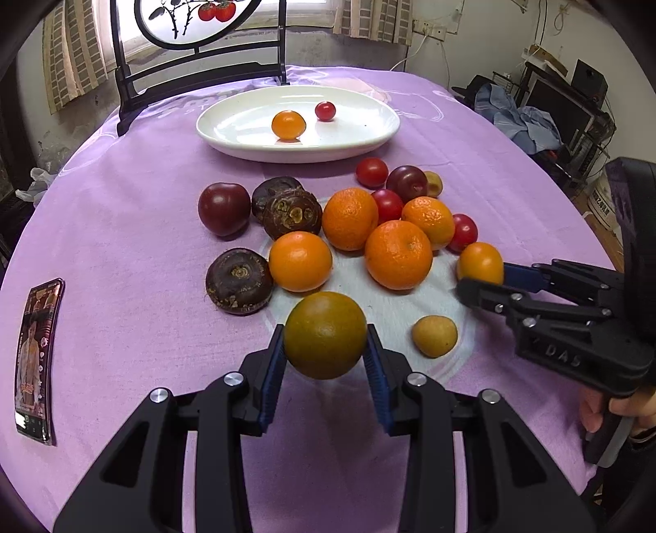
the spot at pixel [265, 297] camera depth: 15 cm
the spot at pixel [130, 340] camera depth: 13 cm
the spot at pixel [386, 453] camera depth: 11 cm
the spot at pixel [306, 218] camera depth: 17 cm
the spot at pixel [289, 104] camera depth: 33 cm
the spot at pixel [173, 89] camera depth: 35 cm
